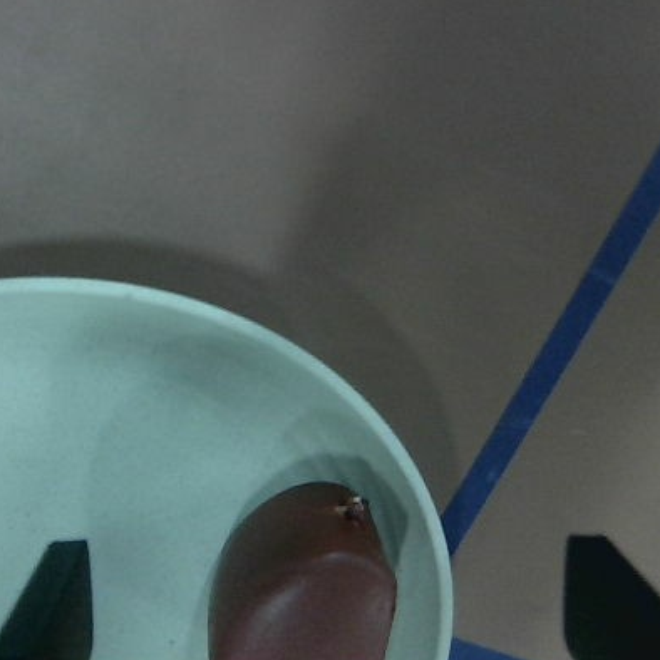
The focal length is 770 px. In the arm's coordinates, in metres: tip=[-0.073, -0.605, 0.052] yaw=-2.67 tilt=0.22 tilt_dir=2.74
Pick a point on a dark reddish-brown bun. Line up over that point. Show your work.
Dark reddish-brown bun: at (304, 593)
Where the gripper would land: (284, 450)
Gap right in the image ≈ -0.001 m
Gap up in the image ≈ -0.018 m
Image right, in the arm's axes = (cos(yaw), sin(yaw)) = (cos(-2.67), sin(-2.67)) = (-0.891, -0.454)
Image up, in the arm's axes = (-sin(yaw), cos(yaw)) = (0.454, -0.891)
Move = gap right × image right + gap up × image up = -0.001 × (-0.891, -0.454) + (-0.018) × (0.454, -0.891) = (-0.007, 0.016) m
New position = tip + move = (-0.073, -0.605) + (-0.007, 0.016) = (-0.080, -0.589) m
Distance to move = √((-0.007)² + 0.016²) = 0.017 m
Lined up before the move (within 0.02 m)? 0.017 < 0.02, so yes
